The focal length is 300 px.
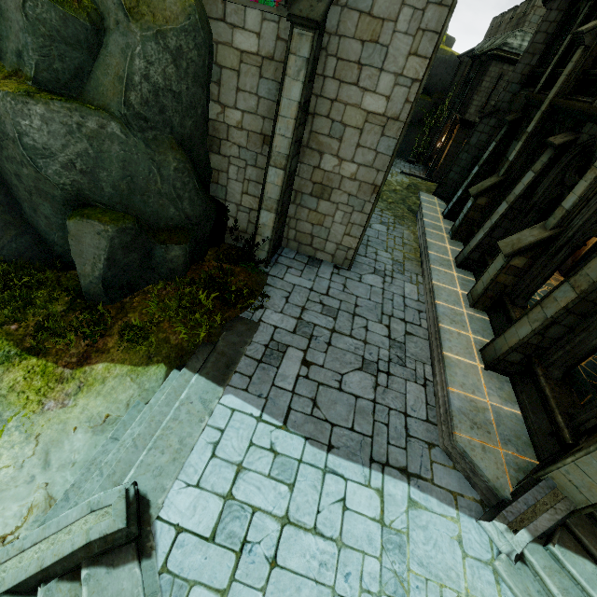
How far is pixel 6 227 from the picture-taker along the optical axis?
6676mm

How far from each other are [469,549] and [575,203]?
7.96 m

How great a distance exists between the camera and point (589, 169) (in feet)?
24.3

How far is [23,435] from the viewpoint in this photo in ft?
17.5

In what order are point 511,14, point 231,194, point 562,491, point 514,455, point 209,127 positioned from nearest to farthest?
point 562,491
point 514,455
point 209,127
point 231,194
point 511,14

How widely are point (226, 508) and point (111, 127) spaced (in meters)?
7.12

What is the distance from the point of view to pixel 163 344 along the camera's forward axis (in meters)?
6.62

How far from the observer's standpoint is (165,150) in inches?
254

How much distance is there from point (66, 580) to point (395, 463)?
5.13 meters

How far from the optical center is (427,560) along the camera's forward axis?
4.63m

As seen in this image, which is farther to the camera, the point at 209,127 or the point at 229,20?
the point at 209,127

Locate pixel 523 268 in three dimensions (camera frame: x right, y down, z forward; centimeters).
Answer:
(640, -86, 848)

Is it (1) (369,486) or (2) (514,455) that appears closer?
(1) (369,486)

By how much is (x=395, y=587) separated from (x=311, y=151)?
9377 mm

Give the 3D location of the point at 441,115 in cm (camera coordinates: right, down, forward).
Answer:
(1571, -2011, 3275)

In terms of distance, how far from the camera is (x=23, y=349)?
618 cm

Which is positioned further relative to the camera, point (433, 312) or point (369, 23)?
point (433, 312)

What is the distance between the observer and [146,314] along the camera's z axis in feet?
22.7

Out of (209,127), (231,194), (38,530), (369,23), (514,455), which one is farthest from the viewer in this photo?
(231,194)

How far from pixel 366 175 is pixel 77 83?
675 centimetres

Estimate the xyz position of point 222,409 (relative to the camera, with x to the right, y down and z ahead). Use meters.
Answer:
(-1.46, 2.12, 5.73)

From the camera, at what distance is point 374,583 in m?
4.30

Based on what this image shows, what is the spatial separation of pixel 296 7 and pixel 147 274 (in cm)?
666
